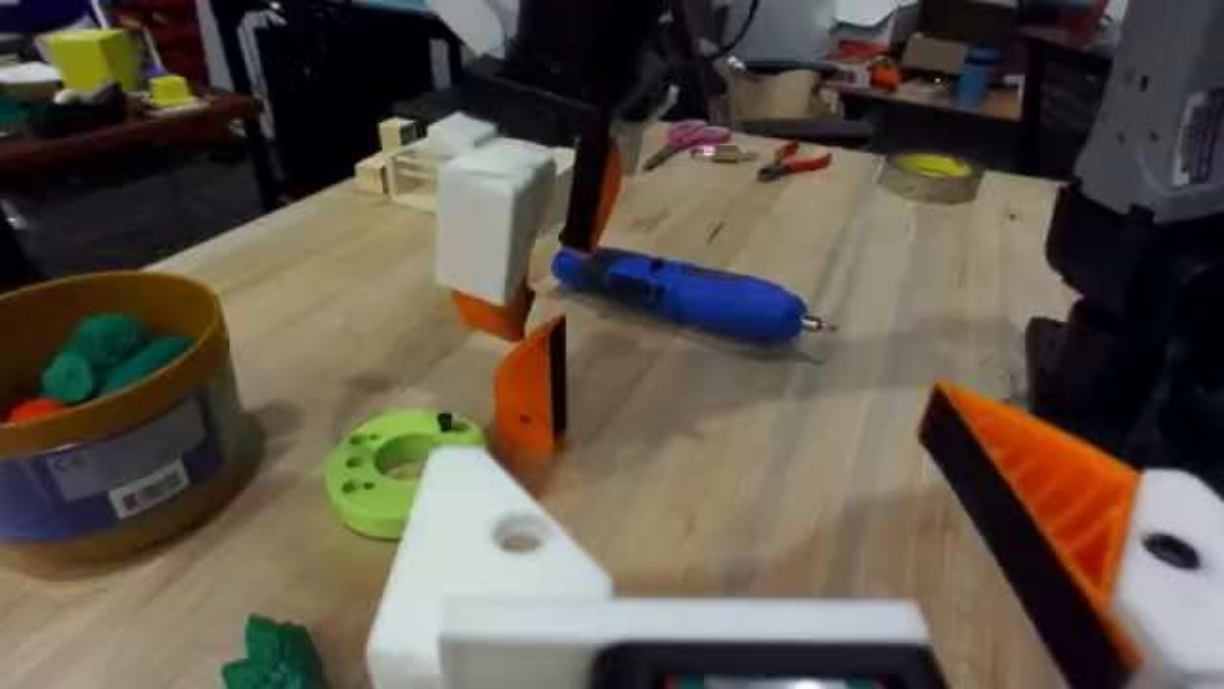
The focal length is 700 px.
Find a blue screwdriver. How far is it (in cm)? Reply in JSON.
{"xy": [729, 305], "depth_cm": 50.8}
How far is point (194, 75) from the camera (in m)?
3.245
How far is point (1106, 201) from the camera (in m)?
0.361
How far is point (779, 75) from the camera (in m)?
1.502
